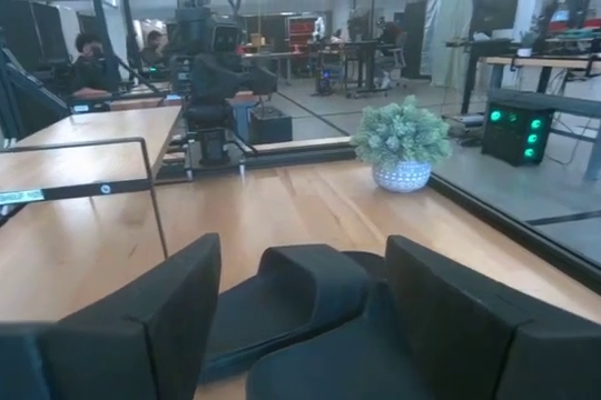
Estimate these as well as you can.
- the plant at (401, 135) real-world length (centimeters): 14.4
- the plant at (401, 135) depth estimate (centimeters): 55.2
